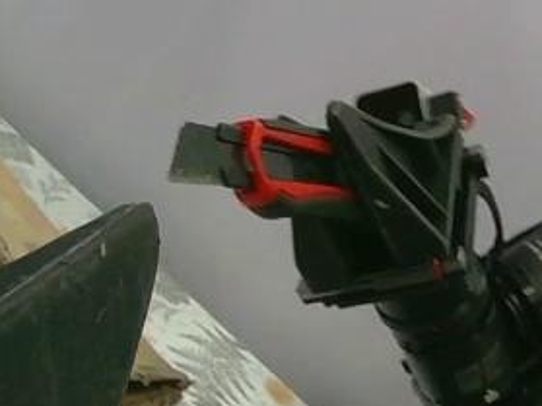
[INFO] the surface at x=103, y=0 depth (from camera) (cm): 93.6
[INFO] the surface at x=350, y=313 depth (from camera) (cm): 88.4
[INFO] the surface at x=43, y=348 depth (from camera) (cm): 10.8
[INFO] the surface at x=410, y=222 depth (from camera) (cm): 30.4
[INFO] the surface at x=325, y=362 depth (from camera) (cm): 89.9
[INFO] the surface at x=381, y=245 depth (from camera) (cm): 32.2
